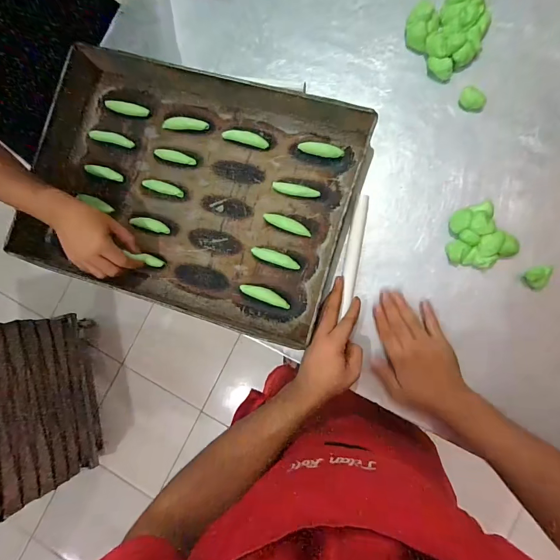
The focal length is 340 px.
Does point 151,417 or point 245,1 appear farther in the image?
point 151,417

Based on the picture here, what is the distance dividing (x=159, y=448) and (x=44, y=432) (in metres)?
0.442

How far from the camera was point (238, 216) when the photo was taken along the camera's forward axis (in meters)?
0.568

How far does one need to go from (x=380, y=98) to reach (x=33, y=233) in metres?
0.605

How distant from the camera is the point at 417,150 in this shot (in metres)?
0.537

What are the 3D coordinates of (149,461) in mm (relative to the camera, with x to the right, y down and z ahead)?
(-513, 717, 1346)

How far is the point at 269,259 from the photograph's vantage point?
0.546 m

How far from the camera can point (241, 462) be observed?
0.390 metres

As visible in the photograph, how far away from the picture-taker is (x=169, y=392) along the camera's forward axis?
4.657ft

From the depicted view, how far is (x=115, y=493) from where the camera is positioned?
4.146 feet

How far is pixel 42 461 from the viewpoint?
1.035 metres

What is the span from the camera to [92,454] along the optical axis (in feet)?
3.957

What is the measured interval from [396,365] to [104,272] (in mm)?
448

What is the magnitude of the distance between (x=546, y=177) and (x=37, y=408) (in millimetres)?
1401

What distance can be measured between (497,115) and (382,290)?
0.323 metres

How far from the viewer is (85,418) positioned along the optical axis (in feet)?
4.032

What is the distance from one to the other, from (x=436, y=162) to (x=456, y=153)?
0.032 meters

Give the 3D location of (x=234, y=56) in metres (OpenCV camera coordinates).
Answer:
(-0.077, -0.379, 0.594)

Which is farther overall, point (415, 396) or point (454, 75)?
point (454, 75)

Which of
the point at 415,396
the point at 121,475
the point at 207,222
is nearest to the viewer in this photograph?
the point at 415,396

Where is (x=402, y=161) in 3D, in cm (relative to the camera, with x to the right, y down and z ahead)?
(19.3, -18.6, 53.8)

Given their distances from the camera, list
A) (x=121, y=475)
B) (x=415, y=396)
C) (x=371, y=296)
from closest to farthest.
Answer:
(x=415, y=396) < (x=371, y=296) < (x=121, y=475)

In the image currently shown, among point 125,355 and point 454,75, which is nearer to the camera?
point 454,75
